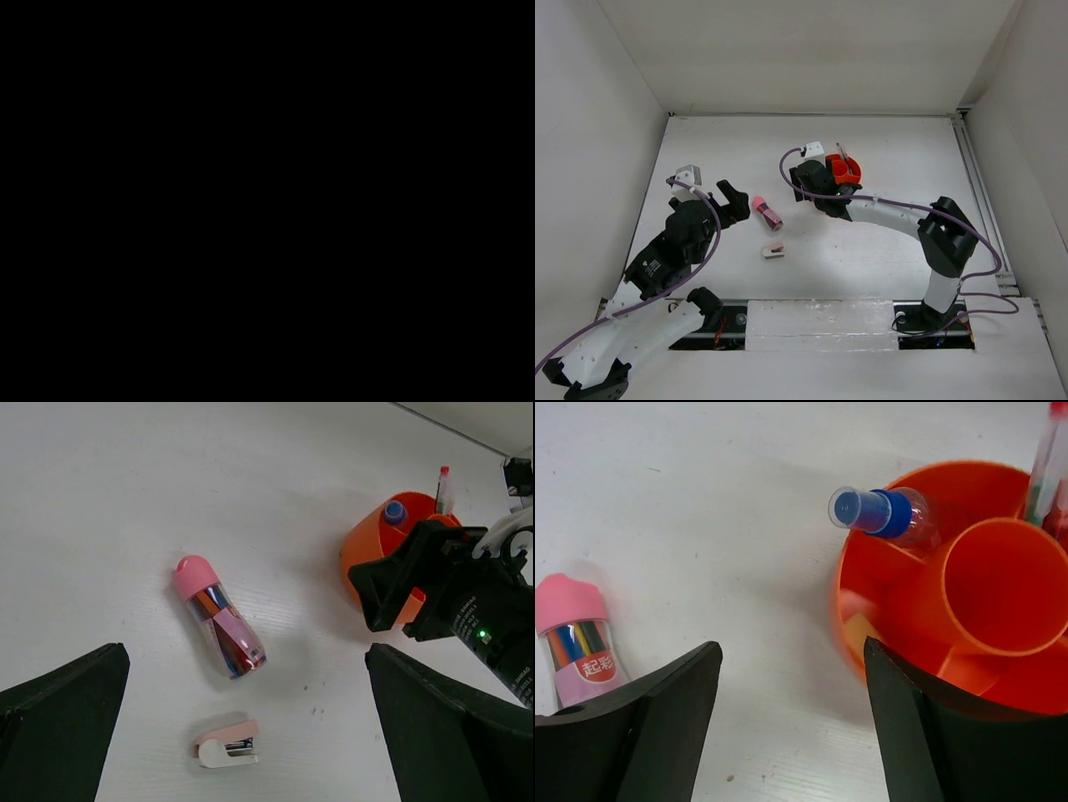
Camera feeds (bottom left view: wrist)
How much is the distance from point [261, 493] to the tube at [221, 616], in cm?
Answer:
19.0 centimetres
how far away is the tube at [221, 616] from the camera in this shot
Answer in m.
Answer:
0.391 metres
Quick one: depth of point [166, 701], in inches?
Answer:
15.1 inches
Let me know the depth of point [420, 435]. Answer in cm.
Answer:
68.0 centimetres
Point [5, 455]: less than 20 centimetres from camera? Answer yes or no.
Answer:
No
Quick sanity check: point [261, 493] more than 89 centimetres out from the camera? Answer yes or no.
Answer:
No
